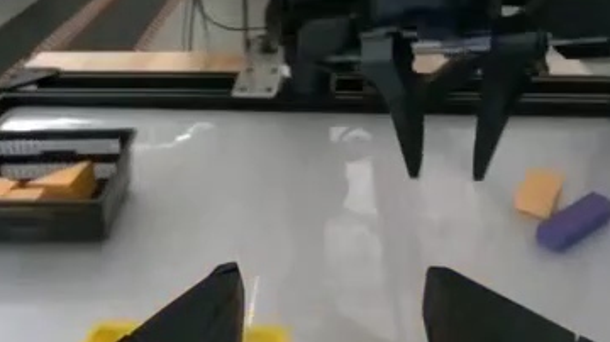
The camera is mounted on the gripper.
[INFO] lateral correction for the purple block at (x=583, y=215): Right 24.7 centimetres
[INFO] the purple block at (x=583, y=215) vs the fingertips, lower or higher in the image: Higher
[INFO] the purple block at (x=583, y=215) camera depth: 47.4 centimetres
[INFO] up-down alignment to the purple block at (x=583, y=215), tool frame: Down 12.5 centimetres
